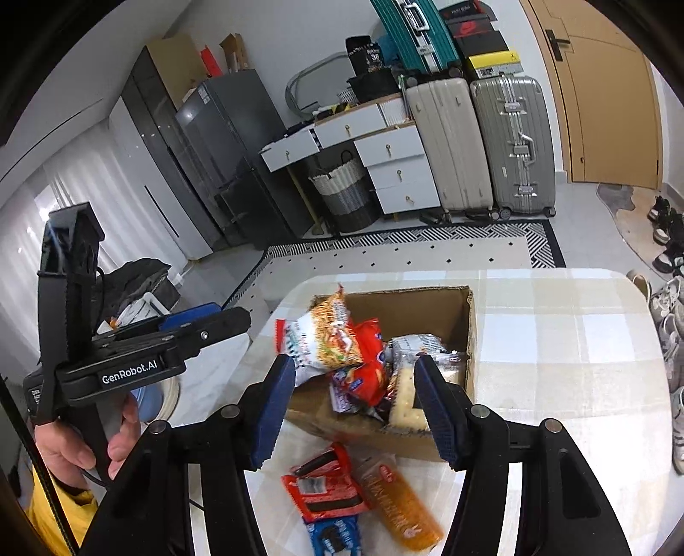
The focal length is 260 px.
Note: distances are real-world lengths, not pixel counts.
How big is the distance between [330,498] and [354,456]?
68 millimetres

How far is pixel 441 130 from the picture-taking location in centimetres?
109.3

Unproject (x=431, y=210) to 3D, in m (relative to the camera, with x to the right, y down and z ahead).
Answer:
(0.479, -0.540, 1.526)

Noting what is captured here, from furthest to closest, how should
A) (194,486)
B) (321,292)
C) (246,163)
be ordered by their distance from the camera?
(246,163), (321,292), (194,486)

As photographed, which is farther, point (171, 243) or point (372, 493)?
point (171, 243)

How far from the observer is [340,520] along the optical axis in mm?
211

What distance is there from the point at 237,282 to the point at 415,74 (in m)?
2.017

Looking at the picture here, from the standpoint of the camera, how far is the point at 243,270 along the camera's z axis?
7.347 feet

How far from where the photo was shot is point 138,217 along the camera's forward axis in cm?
243.3

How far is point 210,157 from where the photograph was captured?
69.55 inches

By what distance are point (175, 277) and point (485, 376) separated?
3.786 m

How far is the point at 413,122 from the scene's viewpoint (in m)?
1.123

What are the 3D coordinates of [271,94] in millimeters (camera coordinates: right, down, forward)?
(-706, -1713, 1654)

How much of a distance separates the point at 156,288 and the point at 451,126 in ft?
6.709

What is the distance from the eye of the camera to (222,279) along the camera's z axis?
2.301 meters

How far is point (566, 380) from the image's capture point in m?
0.236

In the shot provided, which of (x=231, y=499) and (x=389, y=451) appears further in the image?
(x=389, y=451)

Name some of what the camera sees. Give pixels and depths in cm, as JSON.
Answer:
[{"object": "box", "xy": [468, 338], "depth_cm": 22.2}]
